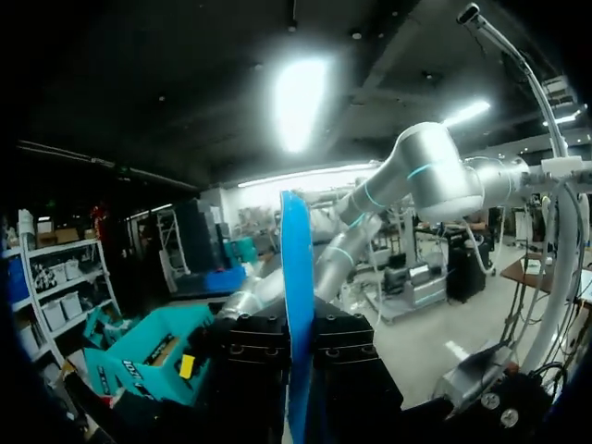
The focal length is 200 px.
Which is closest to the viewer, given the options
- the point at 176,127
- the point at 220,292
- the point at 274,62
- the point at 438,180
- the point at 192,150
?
the point at 438,180

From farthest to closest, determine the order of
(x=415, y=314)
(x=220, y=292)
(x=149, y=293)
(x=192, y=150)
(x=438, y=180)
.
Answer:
(x=192, y=150) > (x=149, y=293) > (x=415, y=314) > (x=220, y=292) > (x=438, y=180)

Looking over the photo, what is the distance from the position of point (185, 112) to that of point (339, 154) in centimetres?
436.6

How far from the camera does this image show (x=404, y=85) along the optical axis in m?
2.461

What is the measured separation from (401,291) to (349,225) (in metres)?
1.827

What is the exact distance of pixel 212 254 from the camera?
5.482 ft

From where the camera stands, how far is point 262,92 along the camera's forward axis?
2.540m

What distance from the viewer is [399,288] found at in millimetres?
1946

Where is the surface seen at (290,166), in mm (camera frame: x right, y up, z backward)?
(-325, 1825, -5643)

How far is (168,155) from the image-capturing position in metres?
3.609

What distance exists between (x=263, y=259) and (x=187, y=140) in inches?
131.01

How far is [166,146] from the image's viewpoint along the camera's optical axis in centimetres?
336.6

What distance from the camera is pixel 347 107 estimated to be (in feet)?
10.384

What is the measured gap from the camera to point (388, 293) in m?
1.965

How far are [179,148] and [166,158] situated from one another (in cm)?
41.5

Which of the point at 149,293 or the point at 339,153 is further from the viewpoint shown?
the point at 339,153

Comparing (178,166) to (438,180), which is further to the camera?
(178,166)

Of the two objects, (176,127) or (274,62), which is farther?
(176,127)

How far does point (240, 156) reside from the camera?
5082mm

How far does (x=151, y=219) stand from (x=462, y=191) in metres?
5.349

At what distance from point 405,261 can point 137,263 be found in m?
5.005

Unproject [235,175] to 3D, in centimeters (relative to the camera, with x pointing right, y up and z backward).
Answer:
(-208.5, 166.0, -574.9)

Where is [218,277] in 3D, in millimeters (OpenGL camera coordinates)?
(-662, -390, -1429)
